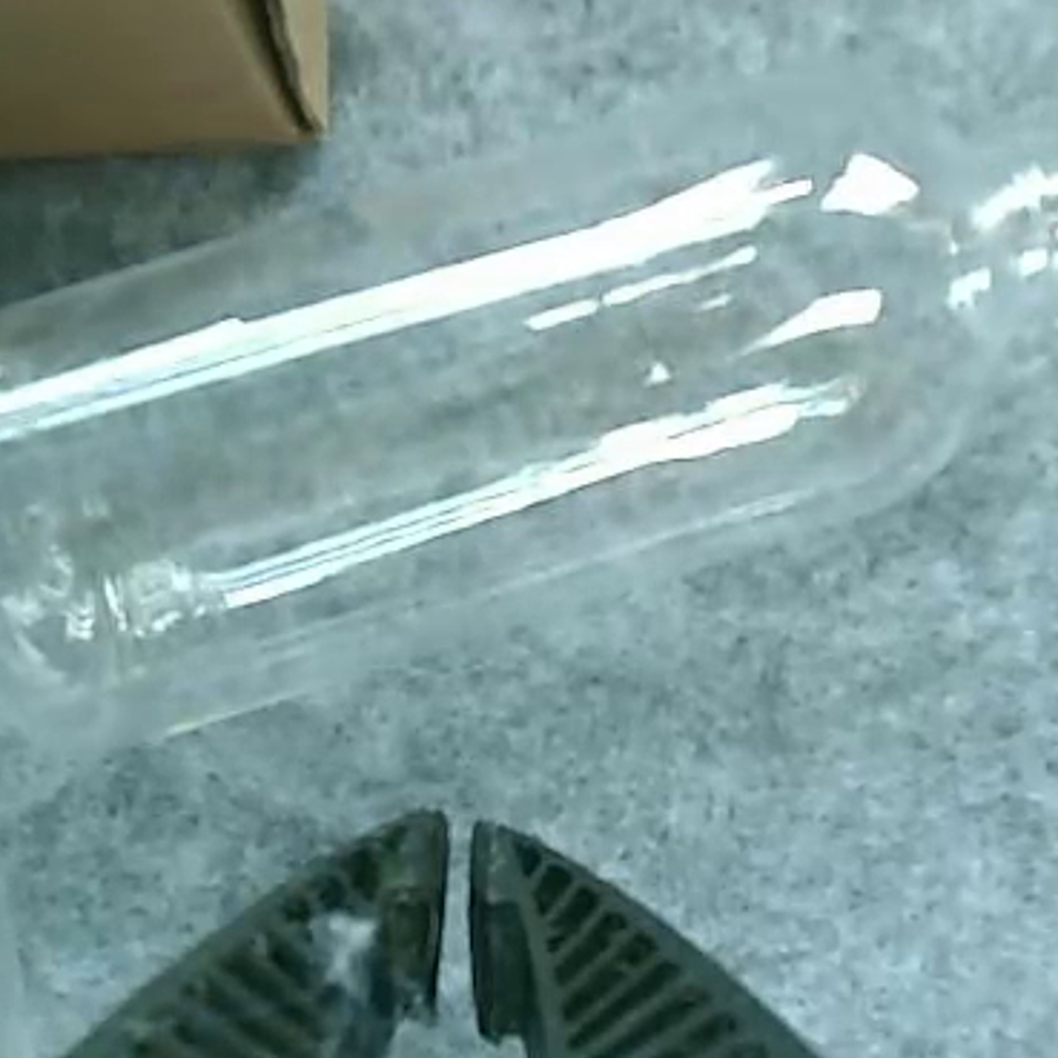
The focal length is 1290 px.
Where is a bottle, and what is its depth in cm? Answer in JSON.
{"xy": [216, 477], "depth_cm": 14.3}
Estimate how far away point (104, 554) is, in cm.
14.2
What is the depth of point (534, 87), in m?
0.15
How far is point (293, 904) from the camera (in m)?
0.11
